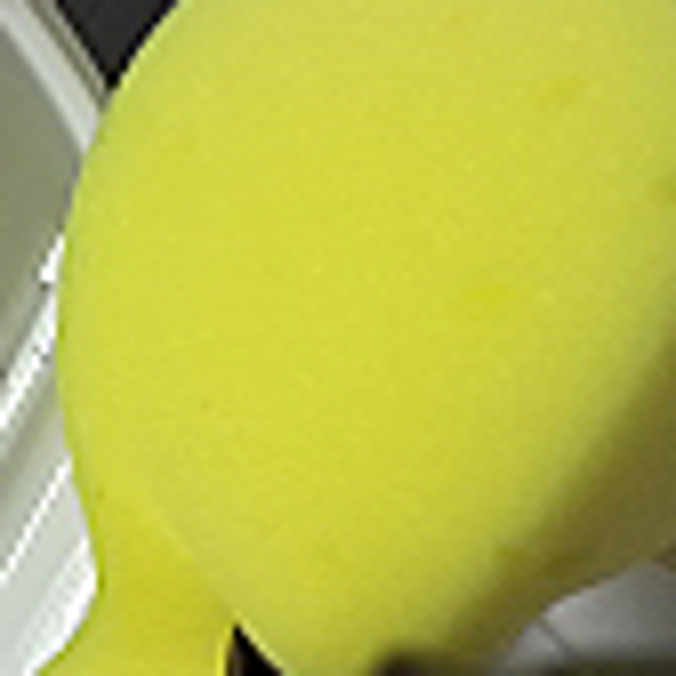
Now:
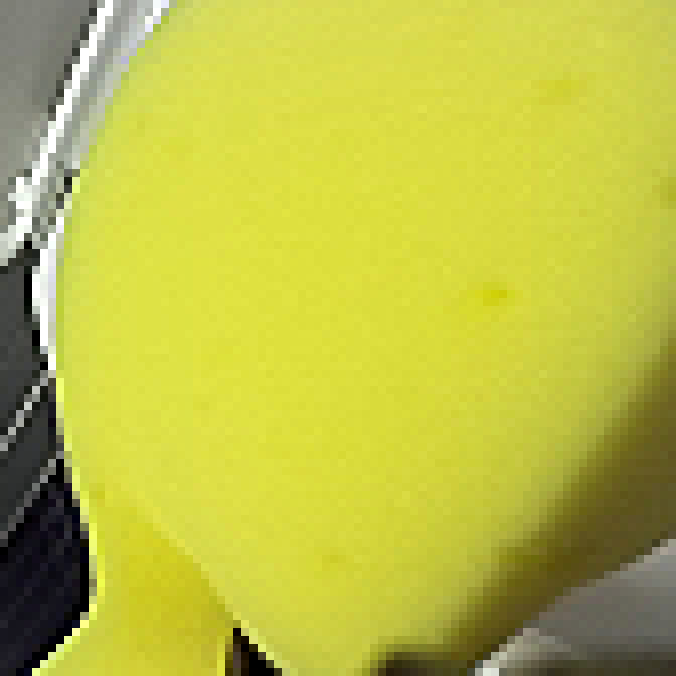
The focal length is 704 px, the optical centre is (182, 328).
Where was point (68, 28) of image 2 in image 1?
out of view
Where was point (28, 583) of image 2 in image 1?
out of view
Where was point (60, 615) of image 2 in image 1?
out of view
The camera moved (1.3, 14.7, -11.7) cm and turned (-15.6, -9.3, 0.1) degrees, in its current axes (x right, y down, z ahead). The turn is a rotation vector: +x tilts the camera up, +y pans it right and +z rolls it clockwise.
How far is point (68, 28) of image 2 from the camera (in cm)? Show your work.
Same point in image 1: out of view, so can't triangulate
Estimated depth ≈ 39.6 cm
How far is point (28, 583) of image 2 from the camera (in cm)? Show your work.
Same point in image 1: out of view, so can't triangulate
Estimated depth ≈ 115.8 cm
